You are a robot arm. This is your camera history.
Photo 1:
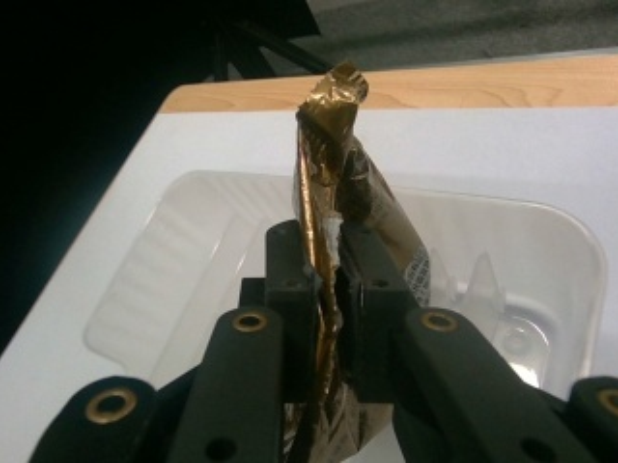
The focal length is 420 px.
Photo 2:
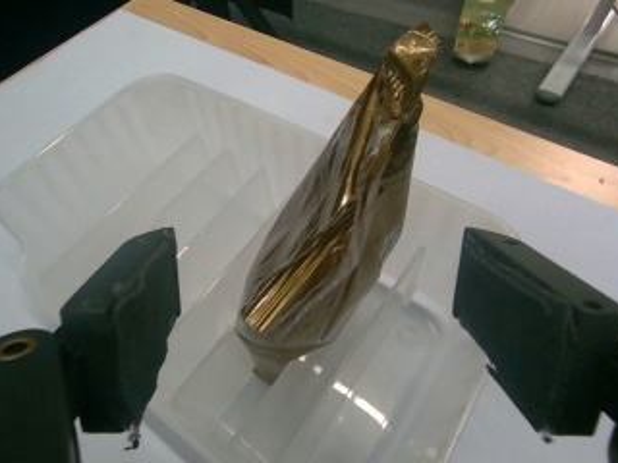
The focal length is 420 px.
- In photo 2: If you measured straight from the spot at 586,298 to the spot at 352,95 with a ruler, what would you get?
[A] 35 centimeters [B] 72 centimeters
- A
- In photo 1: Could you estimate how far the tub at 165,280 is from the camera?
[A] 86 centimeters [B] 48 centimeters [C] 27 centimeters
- C
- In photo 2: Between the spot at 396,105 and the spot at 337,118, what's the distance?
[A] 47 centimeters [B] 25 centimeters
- B
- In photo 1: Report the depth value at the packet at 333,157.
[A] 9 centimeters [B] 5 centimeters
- A
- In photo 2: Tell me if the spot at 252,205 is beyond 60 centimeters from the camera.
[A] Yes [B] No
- B
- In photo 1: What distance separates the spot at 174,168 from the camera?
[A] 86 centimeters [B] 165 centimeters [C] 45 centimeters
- C
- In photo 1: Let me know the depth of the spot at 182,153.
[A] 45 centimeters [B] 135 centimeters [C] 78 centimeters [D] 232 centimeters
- A
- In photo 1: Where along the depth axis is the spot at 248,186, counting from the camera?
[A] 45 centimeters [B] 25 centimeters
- B
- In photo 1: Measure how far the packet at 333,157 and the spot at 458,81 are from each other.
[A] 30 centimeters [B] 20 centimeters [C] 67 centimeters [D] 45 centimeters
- A
